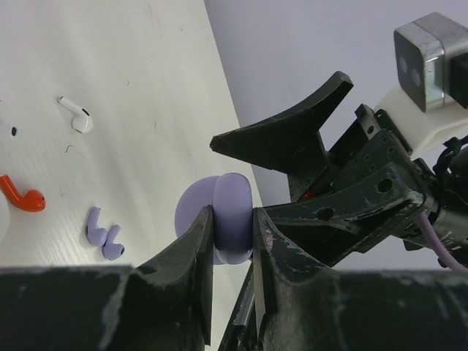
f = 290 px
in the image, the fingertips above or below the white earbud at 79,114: below
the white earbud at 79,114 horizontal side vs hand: left
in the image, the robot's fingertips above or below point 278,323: above
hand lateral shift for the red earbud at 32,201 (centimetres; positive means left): 13.1
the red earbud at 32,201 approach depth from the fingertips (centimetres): 2.4
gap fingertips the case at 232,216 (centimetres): 1.4
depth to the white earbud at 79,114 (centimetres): 23.5
